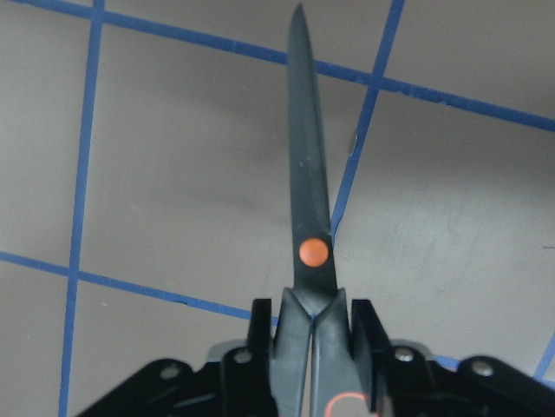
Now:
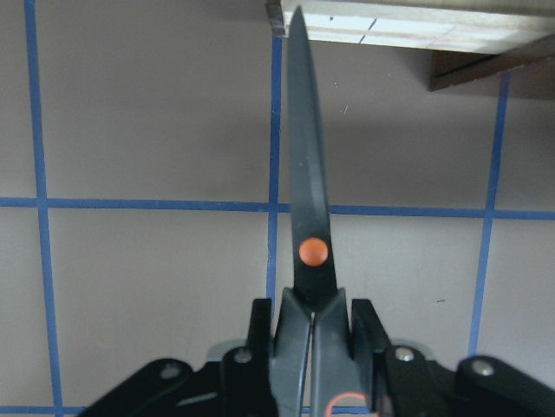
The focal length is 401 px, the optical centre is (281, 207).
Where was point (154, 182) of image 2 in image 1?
[239, 20]
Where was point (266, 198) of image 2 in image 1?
[371, 68]
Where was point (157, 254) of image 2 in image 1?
[224, 112]
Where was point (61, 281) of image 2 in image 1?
[108, 121]
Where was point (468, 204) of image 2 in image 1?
out of view
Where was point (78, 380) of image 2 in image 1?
[107, 241]
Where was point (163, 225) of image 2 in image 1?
[239, 77]
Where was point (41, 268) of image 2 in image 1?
[88, 100]
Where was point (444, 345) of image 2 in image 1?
[539, 299]
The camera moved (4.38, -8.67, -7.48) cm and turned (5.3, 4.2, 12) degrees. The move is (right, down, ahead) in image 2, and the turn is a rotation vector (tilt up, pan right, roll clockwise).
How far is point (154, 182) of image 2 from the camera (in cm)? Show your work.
In image 1: (239, 20)
Lens distortion: small
Without the rotation = (239, 20) rotated by (-5.3, -4.2, -12) degrees = (178, 76)
Disparity in y = 76 − 182 = -106 px
Pixels from centre = 76 − 207 = -131 px
Depth = (focal length × move down − pixels from centre × move ahead) / disparity = (401 × (-8.67) − (-131) × (-7.48)) / (-106) = (-3476.67 − 979.88) / (-106) = -4456.55 / (-106) = 42.0 cm
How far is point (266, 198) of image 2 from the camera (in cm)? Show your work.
In image 1: (371, 68)
Lens distortion: small
Without the rotation = (371, 68) rotated by (-5.3, -4.2, -12) degrees = (313, 98)
Disparity in y = 98 − 198 = -100 px
Pixels from centre = 98 − 207 = -109 px
Depth = (focal length × move down − pixels from centre × move ahead) / disparity = (401 × (-8.67) − (-109) × (-7.48)) / (-100) = (-3476.67 − 815.32) / (-100) = -4291.99 / (-100) = 42.9 cm
